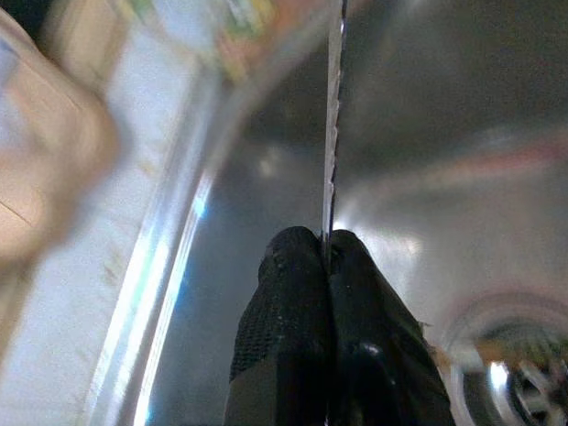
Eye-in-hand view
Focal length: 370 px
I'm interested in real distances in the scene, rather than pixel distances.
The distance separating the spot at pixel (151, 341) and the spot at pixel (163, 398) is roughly 5cm.
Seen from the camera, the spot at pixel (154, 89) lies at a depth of 40cm.
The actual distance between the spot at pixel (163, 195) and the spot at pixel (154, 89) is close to 12cm.
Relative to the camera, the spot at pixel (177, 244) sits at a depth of 35cm.
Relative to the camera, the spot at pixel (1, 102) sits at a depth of 31cm.
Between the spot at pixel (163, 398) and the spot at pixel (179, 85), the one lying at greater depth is the spot at pixel (179, 85).
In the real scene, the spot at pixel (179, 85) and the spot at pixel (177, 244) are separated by 18cm, point to point.
